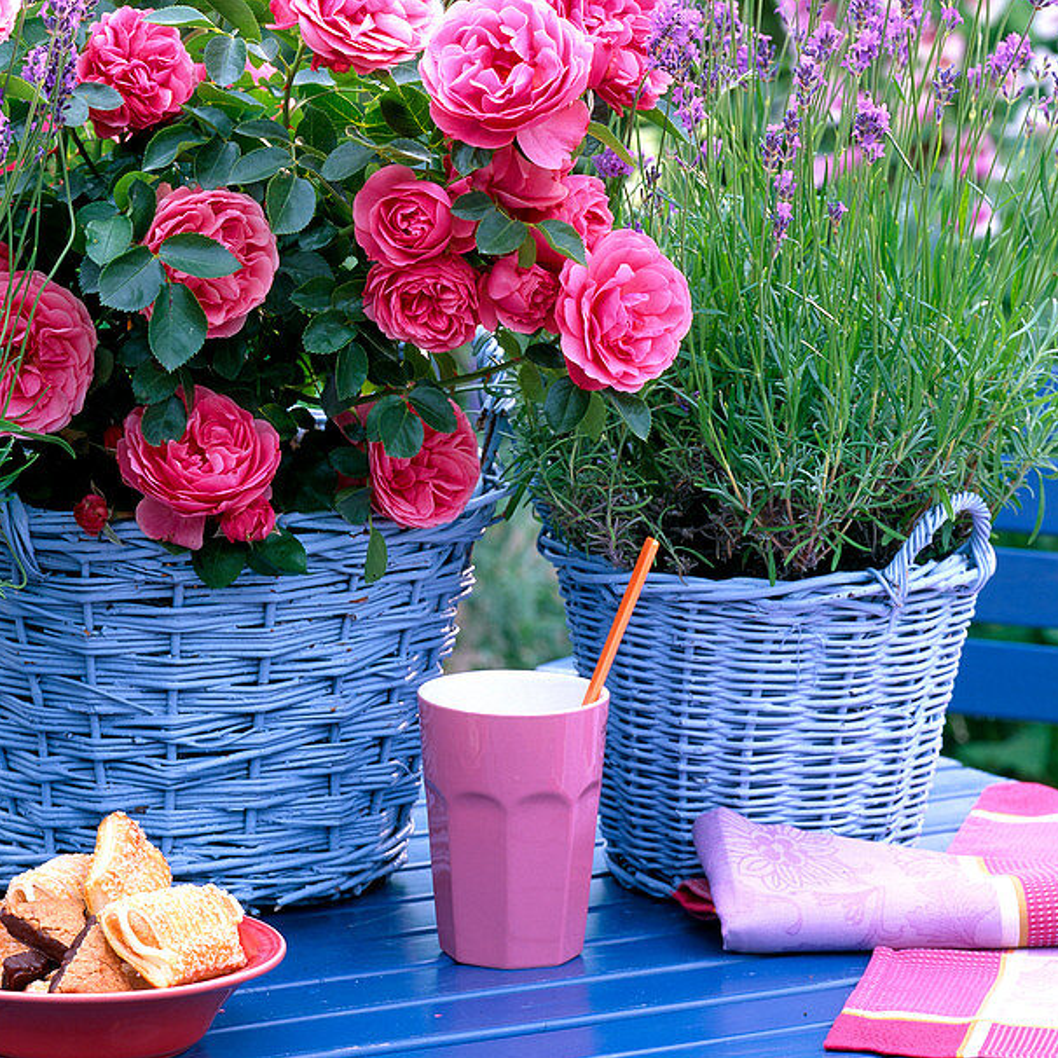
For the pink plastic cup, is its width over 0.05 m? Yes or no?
Yes.
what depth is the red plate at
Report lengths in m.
Approximately 1.2 m.
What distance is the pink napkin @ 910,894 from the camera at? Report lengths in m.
Approximately 1.3 m.
